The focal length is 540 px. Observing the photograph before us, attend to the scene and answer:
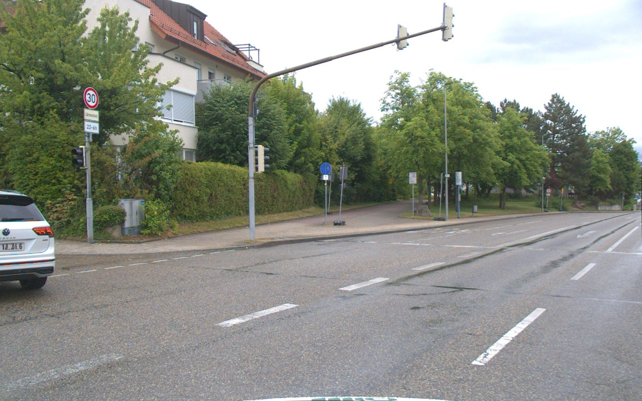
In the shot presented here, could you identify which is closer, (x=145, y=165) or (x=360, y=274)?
(x=360, y=274)

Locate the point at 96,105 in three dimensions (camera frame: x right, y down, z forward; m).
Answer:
(-6.77, -2.58, 15.89)

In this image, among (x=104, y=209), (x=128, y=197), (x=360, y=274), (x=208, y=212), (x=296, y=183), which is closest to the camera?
(x=360, y=274)

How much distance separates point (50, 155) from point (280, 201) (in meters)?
15.6

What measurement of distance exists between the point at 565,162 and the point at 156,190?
67.3m

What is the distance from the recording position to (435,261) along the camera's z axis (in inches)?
509

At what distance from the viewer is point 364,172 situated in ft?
174

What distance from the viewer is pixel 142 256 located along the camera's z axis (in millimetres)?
14022

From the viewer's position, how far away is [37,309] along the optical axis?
25.7 feet

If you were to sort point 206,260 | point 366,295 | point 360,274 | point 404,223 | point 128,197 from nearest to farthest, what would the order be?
point 366,295, point 360,274, point 206,260, point 128,197, point 404,223

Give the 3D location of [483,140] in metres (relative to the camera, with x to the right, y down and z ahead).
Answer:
(11.93, -4.13, 41.11)

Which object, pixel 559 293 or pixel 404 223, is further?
pixel 404 223

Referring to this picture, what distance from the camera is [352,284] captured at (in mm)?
9479

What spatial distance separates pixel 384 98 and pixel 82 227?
26494 mm

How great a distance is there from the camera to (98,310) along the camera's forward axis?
302 inches

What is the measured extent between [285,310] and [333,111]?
42.0 meters

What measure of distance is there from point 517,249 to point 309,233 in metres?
8.61

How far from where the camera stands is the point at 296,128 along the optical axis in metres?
36.6

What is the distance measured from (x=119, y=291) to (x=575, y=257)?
1066cm

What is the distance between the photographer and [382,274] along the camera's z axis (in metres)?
10.7

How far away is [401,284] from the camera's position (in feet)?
31.3

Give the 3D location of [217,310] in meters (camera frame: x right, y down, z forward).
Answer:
(-1.48, 1.48, 7.35)

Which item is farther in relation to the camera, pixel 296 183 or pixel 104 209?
pixel 296 183
